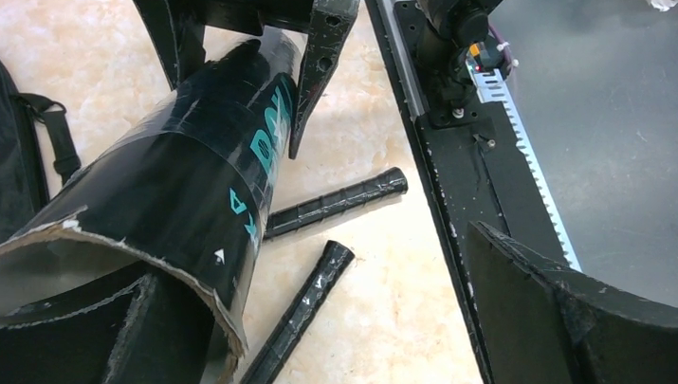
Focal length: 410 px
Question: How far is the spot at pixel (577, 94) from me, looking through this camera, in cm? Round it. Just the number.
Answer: 53

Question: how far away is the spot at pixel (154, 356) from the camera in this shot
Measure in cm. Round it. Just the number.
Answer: 9

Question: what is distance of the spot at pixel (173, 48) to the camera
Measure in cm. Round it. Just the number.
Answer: 23

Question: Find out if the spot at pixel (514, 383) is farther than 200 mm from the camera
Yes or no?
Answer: no

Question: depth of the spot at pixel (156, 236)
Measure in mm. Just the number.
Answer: 94

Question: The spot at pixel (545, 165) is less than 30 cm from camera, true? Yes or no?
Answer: no

